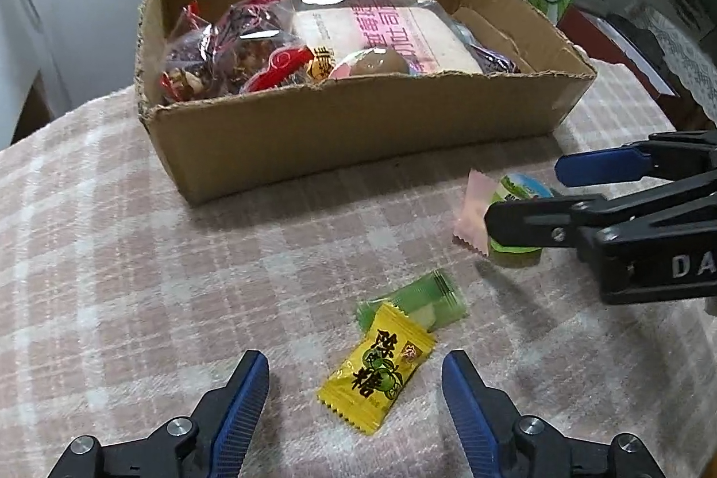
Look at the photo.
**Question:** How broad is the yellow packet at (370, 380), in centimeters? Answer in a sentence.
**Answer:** The span of the yellow packet at (370, 380) from edge to edge is 2.5cm.

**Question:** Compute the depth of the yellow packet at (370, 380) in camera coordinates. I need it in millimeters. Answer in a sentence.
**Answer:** The depth of the yellow packet at (370, 380) is 132mm.

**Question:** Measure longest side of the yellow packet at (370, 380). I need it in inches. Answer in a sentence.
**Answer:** The true length of the yellow packet at (370, 380), not its pixel size, is 1.9in.

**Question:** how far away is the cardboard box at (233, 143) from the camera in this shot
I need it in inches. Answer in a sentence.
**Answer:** The cardboard box at (233, 143) has a depth from the camera of 5.0in.

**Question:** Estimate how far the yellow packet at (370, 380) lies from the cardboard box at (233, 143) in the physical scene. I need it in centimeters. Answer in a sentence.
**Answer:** A string stretched from the cardboard box at (233, 143) to the yellow packet at (370, 380) would measure 10.7cm.

